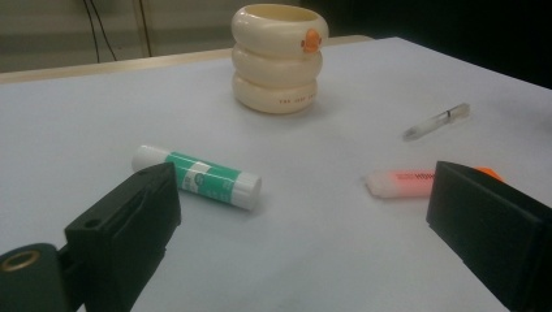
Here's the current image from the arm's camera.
Is the glue stick at <198, 177> more remote from the camera than the ringed cup at <280, 59>?
No
Roughly how far is pixel <50, 226> from the glue stick at <198, 177> in the actual scene (cm)? Roughly is fine.
10 centimeters
Distance of the highlighter at <404, 182> from the lens (cm)? Roughly is fine.
23 centimeters
